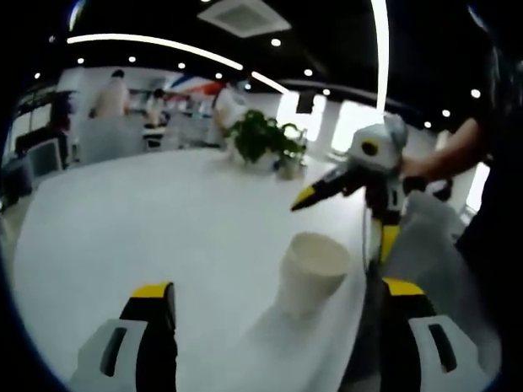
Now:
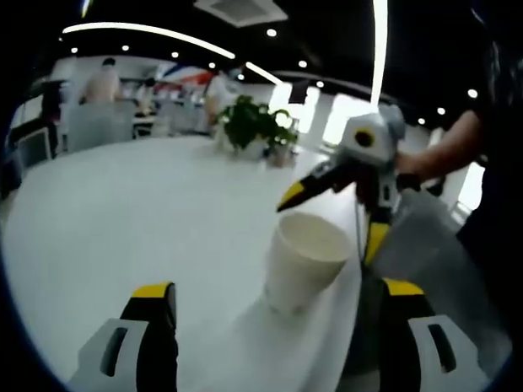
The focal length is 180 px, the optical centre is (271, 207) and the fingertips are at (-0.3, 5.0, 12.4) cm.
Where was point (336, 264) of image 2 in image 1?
[337, 277]
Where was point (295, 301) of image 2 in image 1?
[303, 308]
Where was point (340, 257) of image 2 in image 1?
[341, 268]
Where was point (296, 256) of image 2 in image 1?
[305, 269]
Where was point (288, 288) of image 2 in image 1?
[298, 296]
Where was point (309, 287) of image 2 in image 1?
[315, 296]
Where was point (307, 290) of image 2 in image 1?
[313, 298]
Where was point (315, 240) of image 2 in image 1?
[320, 254]
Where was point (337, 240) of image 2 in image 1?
[339, 254]
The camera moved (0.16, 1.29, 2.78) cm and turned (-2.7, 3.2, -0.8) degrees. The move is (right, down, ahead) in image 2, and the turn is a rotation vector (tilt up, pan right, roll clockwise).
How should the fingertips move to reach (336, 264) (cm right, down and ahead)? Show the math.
Match in image 1: (337, 277)
Lens distortion: too large to triangulate
Estimated depth ≈ 13.7 cm
Right of the camera ≈ 5.4 cm
Down from the camera ≈ 4.7 cm
Offset = (right, down, depth) − fingertips = (5.4, 4.7, 13.7) − (-0.3, 5.0, 12.4) = (5.7, -0.3, 1.3) cm
Between the fingers? no
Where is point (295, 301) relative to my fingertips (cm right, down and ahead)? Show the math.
Match in image 1: (303, 308)
Lens distortion: too large to triangulate
Estimated depth ≈ 16.3 cm
Right of the camera ≈ 2.5 cm
Down from the camera ≈ 9.5 cm
Offset = (right, down, depth) − fingertips = (2.5, 9.5, 16.3) − (-0.3, 5.0, 12.4) = (2.8, 4.5, 3.9) cm
Between the fingers? no
